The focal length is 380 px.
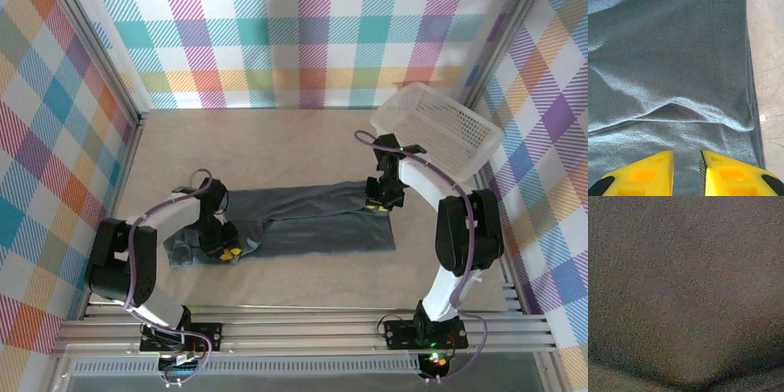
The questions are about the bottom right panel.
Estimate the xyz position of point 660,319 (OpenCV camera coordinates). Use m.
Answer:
(-0.006, 0.006, 0.089)

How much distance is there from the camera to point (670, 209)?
74mm

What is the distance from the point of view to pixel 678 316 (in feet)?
0.295

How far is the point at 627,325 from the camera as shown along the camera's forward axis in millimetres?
89

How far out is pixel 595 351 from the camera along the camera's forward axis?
0.303ft

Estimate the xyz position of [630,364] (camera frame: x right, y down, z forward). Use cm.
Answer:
(-1.4, 1.7, 9.5)

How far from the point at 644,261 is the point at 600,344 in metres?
0.024

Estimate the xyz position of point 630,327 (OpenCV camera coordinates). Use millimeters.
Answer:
(-13, 8, 90)

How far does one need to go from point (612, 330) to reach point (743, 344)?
3.3cm

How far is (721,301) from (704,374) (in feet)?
0.072

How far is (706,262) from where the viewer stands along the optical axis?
0.083 meters

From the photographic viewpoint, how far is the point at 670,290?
86 millimetres

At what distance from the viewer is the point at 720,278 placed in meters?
0.086

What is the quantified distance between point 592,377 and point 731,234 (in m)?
0.047

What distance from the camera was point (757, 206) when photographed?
7.7cm

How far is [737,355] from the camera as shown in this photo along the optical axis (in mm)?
99
